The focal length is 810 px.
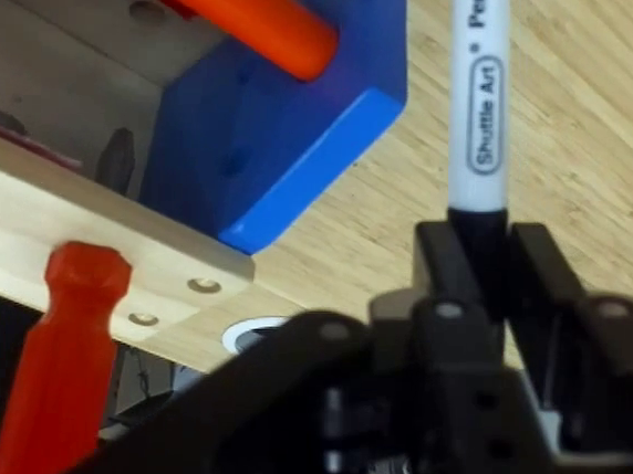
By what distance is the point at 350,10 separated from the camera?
0.25 metres

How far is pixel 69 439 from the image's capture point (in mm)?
222

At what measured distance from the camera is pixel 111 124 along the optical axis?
32.2 centimetres

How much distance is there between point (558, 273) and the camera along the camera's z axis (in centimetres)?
14.4

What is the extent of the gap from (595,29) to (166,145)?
177 millimetres

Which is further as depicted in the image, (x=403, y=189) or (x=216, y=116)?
(x=403, y=189)

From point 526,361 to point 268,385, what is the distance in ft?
0.21

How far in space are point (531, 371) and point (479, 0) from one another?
73mm

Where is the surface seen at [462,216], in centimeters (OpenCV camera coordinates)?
(3.0, -0.4, 16.7)

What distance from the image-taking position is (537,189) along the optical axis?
0.42 meters

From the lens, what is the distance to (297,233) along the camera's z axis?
471 millimetres

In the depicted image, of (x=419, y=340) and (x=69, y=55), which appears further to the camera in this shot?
(x=69, y=55)

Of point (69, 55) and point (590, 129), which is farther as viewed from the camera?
point (590, 129)

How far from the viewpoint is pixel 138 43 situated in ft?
1.07

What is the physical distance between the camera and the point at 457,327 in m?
0.12

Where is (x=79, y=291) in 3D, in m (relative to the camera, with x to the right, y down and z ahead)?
(-0.069, 0.015, 0.240)

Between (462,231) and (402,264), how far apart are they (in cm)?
33.1
